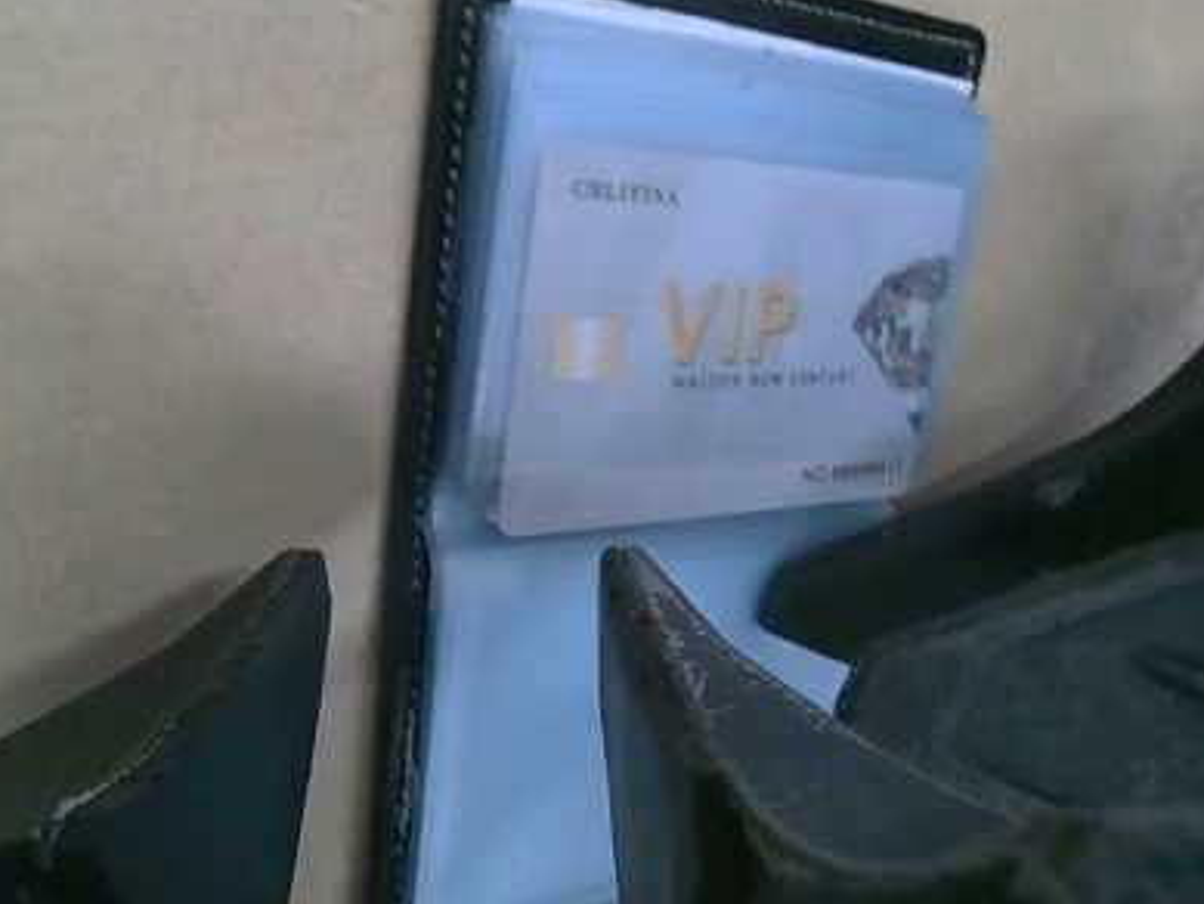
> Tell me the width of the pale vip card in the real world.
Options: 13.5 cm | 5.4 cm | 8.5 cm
5.4 cm
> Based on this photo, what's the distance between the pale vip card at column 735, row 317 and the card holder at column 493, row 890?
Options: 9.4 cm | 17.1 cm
9.4 cm
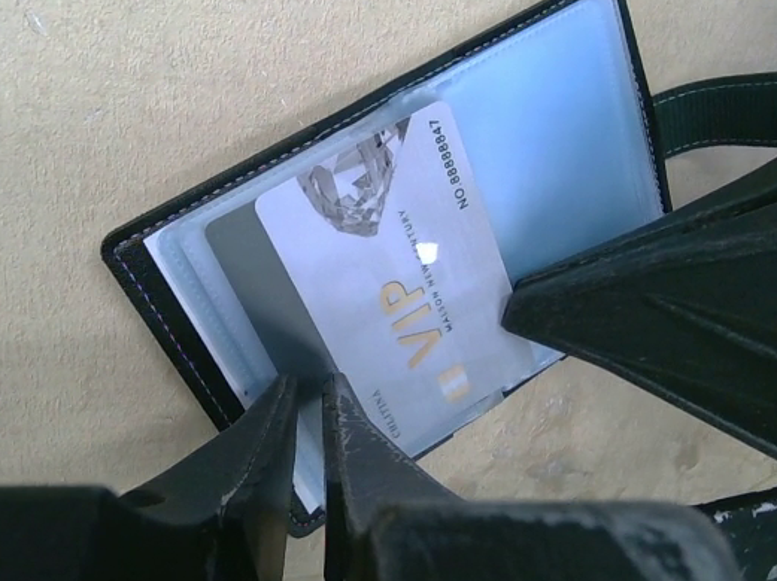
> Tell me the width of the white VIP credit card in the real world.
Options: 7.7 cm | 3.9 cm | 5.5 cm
5.5 cm
